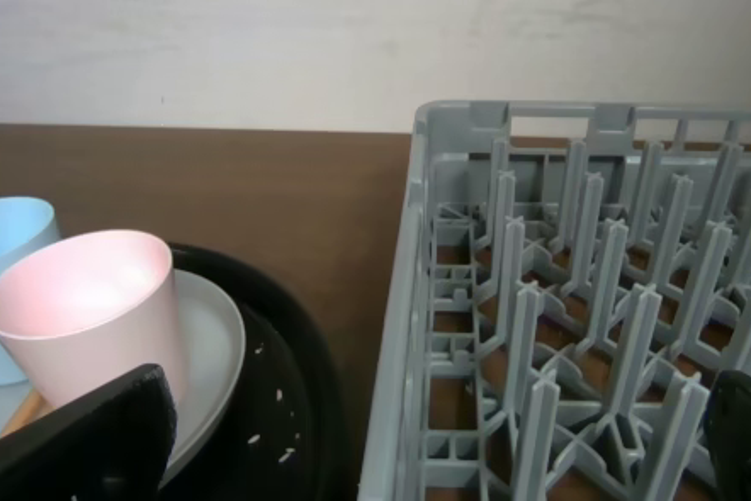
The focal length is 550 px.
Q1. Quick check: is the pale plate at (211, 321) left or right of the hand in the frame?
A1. Left

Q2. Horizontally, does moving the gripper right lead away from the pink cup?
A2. Yep

